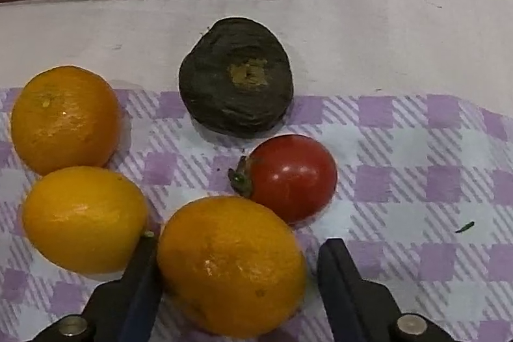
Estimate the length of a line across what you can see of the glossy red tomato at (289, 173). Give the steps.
Actual span ≈ 2.7 cm
Opposite edges: (252, 152), (331, 198)
Span in the image = √((331 - 252)² + (198 - 152)²) = 91 px
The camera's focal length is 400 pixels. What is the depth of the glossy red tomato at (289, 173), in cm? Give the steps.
Distance = focal length · actual span / span in the image = 400 · 2.7 / 91 = 11.9 cm
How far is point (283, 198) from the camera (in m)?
0.115
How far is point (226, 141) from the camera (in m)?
0.144
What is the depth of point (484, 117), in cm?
13.5
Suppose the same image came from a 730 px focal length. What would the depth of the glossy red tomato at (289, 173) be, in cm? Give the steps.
Distance = focal length · actual span / span in the image = 730 · 2.7 / 91 = 21.7 cm
